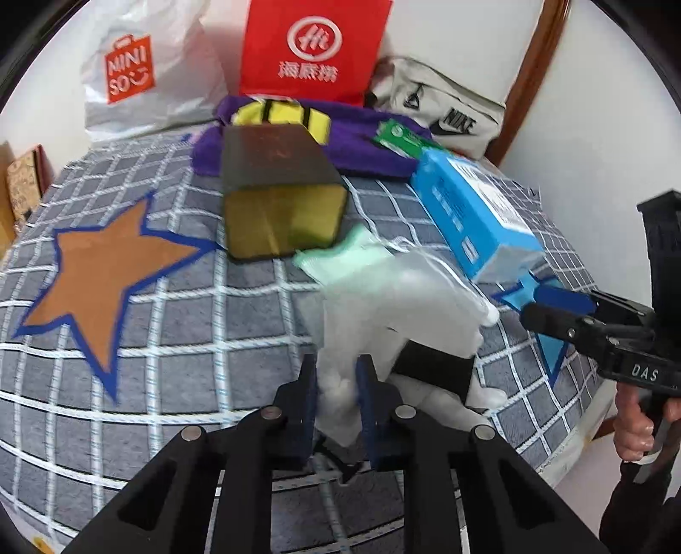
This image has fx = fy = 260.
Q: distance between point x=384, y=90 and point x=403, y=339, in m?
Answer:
0.484 meters
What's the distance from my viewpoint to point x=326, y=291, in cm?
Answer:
16.5 centimeters
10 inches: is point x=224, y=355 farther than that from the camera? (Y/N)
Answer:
N
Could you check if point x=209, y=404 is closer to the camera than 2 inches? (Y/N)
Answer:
N
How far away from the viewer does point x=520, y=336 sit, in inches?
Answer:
7.7 inches
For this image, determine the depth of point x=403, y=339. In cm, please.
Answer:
14.6 centimeters
